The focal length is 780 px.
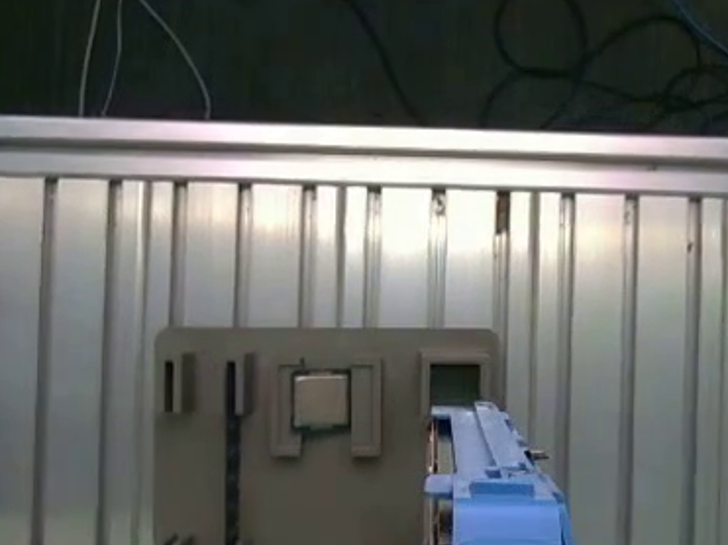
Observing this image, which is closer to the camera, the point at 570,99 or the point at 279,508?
the point at 279,508

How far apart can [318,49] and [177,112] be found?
0.26m

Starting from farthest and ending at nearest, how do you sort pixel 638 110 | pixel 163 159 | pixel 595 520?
1. pixel 638 110
2. pixel 163 159
3. pixel 595 520

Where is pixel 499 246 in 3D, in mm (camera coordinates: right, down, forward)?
(85, -16, 482)

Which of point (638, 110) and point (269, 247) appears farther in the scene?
point (638, 110)

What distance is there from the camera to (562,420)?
18.56 inches

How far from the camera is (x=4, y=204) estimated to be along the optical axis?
0.50 meters

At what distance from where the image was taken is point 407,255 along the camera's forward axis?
19.03 inches

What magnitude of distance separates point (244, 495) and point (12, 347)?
0.17 metres

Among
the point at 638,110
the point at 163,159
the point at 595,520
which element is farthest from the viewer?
the point at 638,110

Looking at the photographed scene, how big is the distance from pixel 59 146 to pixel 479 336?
0.943 ft

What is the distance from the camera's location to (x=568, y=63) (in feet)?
4.29

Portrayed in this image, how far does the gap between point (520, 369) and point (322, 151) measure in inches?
7.23

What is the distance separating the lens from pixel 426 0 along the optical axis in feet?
4.36

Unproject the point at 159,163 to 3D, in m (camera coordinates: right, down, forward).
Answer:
(-0.125, -0.067, 0.497)

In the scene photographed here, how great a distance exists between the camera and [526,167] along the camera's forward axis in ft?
1.57

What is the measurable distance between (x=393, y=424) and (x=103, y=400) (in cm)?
18.0

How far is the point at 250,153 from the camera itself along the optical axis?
0.50m

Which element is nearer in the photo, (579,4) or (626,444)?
(626,444)

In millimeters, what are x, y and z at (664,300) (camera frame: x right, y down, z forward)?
(187, 18, 469)

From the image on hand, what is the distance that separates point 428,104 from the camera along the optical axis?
132.3 cm

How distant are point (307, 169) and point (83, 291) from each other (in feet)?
0.51

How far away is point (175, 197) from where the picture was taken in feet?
1.63
